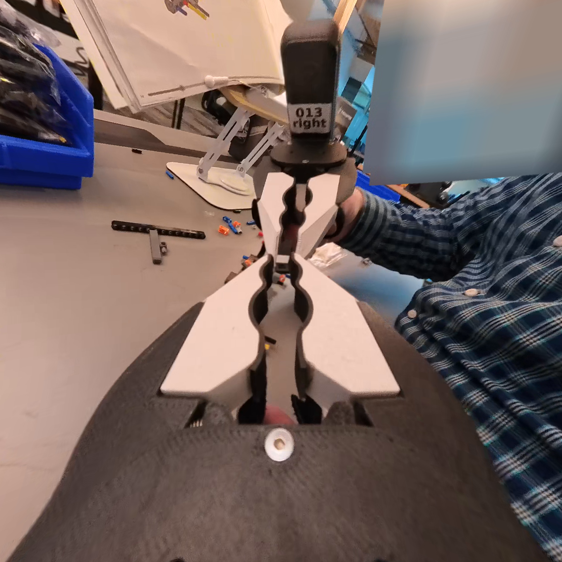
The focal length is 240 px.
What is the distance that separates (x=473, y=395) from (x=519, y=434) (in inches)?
1.32

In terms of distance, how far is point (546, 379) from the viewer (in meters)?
0.163

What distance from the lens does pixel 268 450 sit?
49mm

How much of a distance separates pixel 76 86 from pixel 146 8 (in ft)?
0.348

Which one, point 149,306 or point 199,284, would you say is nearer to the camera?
point 149,306

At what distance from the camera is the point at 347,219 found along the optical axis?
285 millimetres

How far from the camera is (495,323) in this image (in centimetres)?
19.2

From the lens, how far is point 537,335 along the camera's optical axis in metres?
0.167

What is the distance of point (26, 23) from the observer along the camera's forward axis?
0.731 ft

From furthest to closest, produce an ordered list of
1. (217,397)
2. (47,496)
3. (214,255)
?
(214,255) > (47,496) > (217,397)

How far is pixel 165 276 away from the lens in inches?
9.51

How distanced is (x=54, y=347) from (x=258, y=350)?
165 mm

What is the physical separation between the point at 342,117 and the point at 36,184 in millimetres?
823

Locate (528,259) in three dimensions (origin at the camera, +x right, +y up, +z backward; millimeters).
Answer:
(223, 19, -212)

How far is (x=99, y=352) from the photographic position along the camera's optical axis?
16.4 centimetres

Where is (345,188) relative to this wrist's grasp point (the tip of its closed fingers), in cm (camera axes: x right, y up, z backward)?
(5.2, 6.0, -4.0)

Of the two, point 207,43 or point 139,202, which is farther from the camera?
point 139,202

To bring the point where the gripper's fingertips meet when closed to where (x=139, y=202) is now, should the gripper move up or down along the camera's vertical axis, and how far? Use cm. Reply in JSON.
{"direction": "up", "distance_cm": 9.1}

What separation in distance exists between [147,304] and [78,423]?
3.81 inches

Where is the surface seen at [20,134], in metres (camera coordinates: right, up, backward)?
(-0.264, 0.149, -0.239)

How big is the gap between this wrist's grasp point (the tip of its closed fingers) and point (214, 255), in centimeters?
17.3

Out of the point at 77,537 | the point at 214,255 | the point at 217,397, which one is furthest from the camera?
the point at 214,255

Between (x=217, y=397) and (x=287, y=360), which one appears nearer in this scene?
(x=217, y=397)

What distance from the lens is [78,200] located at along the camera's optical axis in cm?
27.1

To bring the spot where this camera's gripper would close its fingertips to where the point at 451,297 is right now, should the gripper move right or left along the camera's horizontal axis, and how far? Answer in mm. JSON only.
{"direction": "right", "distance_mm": 178}

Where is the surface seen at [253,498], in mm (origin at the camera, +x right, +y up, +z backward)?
(-5, -39, -42)

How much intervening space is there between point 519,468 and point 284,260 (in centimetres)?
22.4
